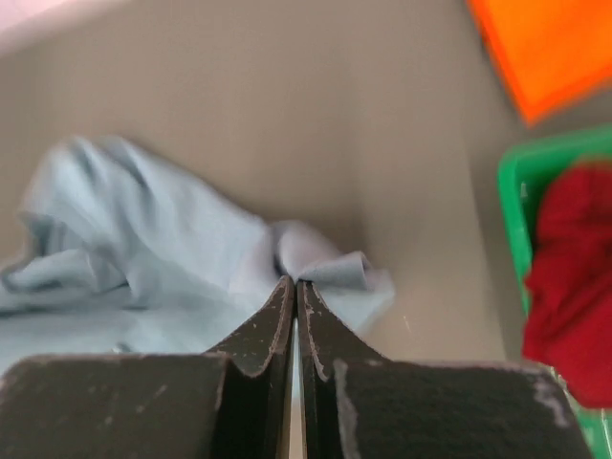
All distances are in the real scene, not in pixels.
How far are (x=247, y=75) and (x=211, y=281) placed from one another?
0.231 m

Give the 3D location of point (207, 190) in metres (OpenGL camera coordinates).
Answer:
(-0.111, 0.047, -0.420)

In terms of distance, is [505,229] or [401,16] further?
[401,16]

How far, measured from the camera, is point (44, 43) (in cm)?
54.0

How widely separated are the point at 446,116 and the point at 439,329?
0.637 feet

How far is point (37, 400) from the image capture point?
1.24 inches

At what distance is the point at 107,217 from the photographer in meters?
0.411

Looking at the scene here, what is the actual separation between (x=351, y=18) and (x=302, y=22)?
0.176ft

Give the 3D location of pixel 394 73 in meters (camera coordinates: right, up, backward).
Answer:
(0.086, 0.155, -0.361)

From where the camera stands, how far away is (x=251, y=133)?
411 millimetres

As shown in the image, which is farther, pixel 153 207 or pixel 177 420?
pixel 153 207

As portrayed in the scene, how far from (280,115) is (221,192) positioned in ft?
0.352

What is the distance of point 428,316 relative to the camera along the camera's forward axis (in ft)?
1.108

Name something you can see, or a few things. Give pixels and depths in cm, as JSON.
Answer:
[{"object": "orange shirt", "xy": [547, 50], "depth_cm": 28.1}, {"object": "tray", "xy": [513, 189], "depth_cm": 26.6}]

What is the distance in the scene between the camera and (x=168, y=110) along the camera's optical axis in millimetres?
452

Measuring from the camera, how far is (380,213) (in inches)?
14.10

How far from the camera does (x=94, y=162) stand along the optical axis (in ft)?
1.371

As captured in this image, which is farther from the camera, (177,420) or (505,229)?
(505,229)
